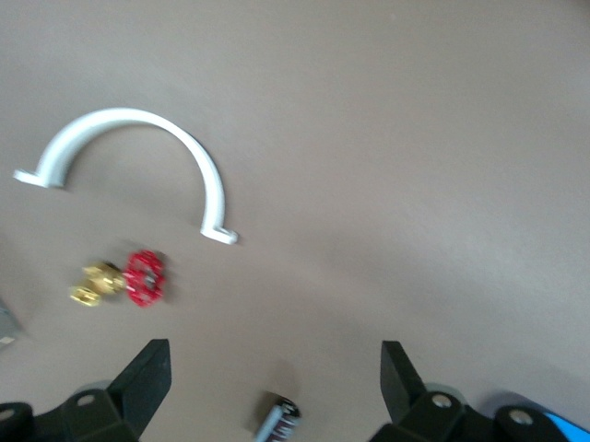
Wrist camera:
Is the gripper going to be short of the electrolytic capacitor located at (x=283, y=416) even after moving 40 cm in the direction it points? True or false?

False

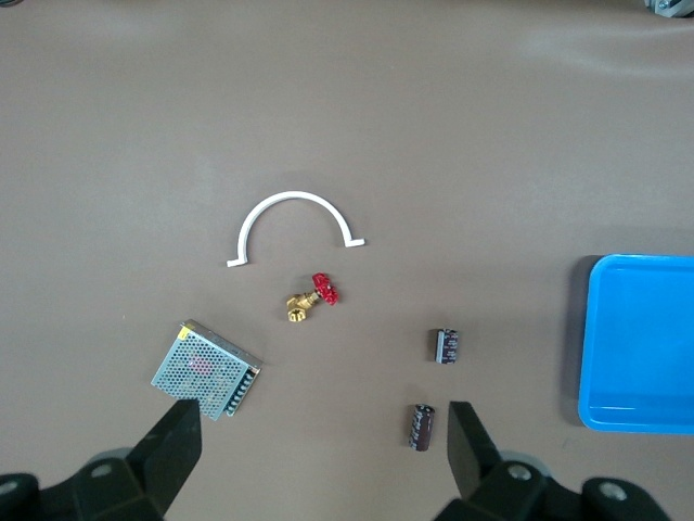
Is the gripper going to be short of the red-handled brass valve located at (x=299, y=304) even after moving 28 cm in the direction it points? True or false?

True

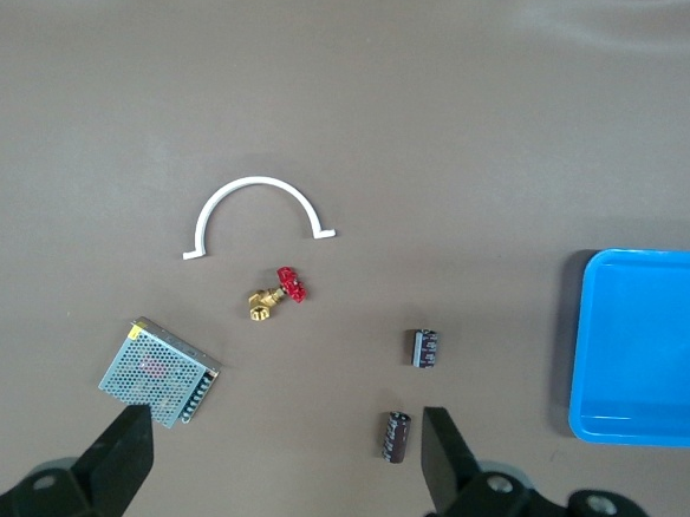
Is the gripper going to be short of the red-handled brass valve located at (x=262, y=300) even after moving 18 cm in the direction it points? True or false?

True

